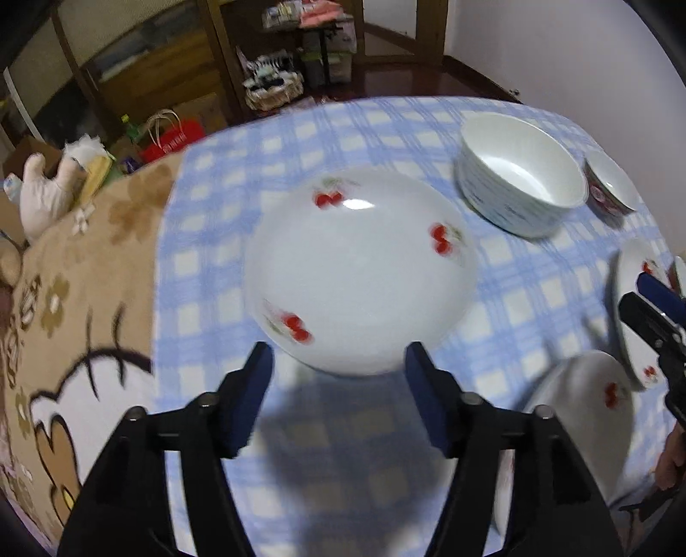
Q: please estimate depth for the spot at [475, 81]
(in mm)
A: Somewhere near 1290 millimetres.
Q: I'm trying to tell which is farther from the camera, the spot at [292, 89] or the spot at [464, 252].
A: The spot at [292, 89] is farther.
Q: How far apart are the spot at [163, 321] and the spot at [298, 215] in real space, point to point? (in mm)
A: Best guess: 169 millimetres.
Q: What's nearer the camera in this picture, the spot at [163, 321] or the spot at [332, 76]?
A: the spot at [163, 321]
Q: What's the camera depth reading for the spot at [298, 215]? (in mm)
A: The spot at [298, 215] sits about 244 millimetres away.
